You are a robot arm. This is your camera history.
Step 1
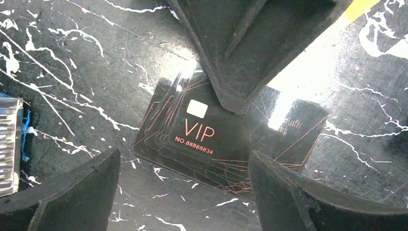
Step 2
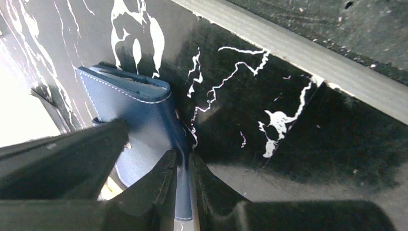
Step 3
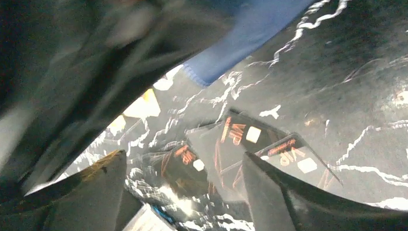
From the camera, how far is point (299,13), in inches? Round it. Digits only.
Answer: 6
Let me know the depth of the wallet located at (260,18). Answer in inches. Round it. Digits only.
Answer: 6
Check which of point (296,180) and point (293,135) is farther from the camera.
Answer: point (293,135)
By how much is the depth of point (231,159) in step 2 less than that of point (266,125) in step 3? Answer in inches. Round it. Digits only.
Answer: 3
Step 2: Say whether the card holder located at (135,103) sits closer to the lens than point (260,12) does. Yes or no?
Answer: no
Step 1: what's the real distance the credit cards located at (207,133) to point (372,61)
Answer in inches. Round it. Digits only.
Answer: 4
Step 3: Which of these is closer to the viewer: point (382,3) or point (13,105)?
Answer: point (13,105)
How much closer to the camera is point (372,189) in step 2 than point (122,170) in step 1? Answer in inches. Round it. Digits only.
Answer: 3
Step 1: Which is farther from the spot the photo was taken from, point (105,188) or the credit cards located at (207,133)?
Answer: credit cards located at (207,133)
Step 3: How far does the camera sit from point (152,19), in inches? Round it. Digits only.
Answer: 3
